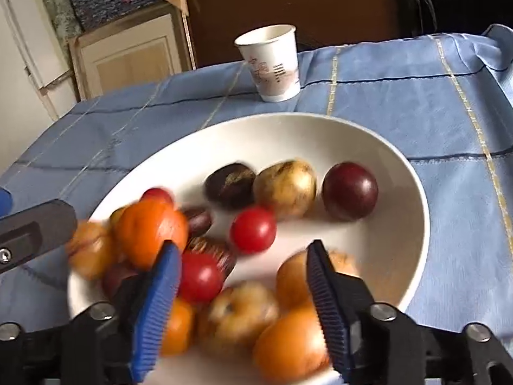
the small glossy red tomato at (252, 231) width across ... 3.0 cm
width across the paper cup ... 6.1 cm
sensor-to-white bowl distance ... 18.9 cm
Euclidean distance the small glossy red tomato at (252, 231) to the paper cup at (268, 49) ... 23.7 cm
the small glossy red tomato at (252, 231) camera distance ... 21.1 cm
